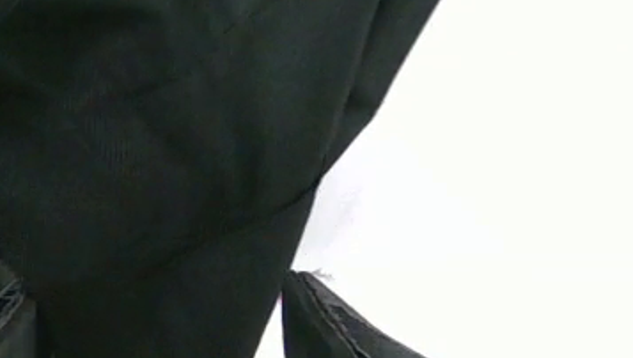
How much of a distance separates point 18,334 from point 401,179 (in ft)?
0.54

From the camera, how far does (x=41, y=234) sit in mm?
161

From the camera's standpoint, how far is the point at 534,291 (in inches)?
10.66

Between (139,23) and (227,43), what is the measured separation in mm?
21

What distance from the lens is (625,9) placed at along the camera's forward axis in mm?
272

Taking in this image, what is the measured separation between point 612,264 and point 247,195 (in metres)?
0.15

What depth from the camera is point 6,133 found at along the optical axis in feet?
0.54

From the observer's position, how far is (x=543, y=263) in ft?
0.89

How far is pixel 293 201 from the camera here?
187mm

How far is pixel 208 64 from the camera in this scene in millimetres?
178

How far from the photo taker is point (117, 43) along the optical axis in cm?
17.2

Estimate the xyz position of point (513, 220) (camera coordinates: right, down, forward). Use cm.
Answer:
(6.2, 1.4, 26.6)

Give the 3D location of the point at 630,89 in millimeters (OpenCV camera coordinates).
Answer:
(101, -29, 275)

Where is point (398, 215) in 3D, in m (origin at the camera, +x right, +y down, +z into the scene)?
(0.025, 0.012, 0.254)

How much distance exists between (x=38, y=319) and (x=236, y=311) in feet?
0.19

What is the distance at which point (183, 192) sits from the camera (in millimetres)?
174

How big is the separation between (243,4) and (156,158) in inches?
1.63
